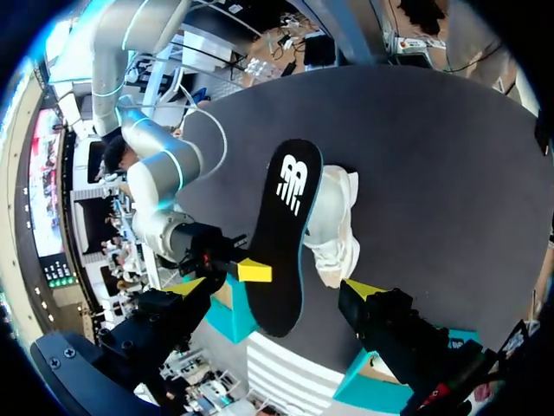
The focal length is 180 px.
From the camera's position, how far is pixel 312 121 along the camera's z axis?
1.445ft

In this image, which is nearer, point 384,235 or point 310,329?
point 384,235

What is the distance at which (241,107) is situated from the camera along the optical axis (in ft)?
1.936

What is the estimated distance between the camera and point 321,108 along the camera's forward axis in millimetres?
419

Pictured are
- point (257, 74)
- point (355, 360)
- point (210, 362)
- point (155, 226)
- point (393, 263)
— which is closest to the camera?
point (155, 226)

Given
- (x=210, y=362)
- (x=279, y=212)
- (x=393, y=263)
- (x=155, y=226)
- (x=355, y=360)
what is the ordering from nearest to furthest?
1. (x=279, y=212)
2. (x=155, y=226)
3. (x=393, y=263)
4. (x=355, y=360)
5. (x=210, y=362)

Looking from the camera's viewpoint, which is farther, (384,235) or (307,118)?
(307,118)

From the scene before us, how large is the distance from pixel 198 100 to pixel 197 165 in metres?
2.136

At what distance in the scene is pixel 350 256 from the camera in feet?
1.218

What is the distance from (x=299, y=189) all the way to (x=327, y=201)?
185mm

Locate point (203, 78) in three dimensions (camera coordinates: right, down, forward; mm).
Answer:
(-1021, -1915, 1954)

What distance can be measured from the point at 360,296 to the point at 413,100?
455mm

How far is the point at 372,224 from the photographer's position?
0.383 metres

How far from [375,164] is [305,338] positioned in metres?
0.590

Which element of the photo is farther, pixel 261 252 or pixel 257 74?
pixel 257 74

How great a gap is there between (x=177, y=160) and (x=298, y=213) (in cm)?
29.0

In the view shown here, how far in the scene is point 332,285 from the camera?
39.4cm

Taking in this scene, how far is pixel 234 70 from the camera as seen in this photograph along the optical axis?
156.3 centimetres

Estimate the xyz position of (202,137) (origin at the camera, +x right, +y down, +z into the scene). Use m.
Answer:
(-0.340, -0.349, 0.754)

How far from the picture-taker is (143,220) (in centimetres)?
31.6

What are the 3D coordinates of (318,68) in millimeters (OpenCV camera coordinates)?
(237, -800, 762)

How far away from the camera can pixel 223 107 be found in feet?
2.127

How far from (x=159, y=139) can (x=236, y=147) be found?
1.033 feet
